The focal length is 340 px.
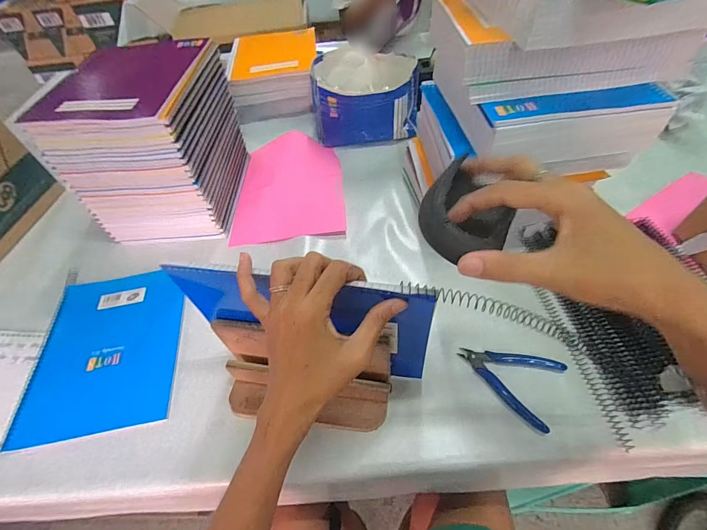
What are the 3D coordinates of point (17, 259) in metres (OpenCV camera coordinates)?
(-0.591, -0.009, 0.601)

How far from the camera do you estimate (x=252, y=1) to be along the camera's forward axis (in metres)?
1.070

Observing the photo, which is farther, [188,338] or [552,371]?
[188,338]

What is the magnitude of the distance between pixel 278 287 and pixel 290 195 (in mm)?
395

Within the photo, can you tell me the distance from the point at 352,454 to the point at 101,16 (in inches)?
93.97

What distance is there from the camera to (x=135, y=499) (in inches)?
15.30

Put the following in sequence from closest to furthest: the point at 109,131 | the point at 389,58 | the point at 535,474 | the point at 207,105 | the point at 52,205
the point at 535,474 < the point at 109,131 < the point at 207,105 < the point at 52,205 < the point at 389,58

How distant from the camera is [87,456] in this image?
0.407 meters

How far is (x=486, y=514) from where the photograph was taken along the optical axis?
53.7cm

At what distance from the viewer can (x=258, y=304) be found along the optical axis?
29.4 cm

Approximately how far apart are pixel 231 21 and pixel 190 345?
1.006 m

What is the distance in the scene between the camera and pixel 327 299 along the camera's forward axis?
26.8cm

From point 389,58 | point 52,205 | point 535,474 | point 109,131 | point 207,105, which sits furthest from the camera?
point 389,58

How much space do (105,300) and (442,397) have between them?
1.719ft

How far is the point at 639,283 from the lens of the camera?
0.649 ft

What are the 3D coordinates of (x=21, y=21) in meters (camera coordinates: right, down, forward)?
(-1.653, -1.214, 1.701)

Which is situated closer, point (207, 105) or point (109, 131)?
point (109, 131)

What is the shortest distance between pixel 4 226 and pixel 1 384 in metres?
0.298

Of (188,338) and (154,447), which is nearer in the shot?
(154,447)

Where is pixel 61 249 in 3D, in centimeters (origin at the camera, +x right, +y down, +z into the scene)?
(-51.8, -2.7, 60.5)

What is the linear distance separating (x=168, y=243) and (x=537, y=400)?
61.5 cm

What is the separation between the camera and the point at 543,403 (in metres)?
0.400

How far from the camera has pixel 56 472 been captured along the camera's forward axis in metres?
0.400
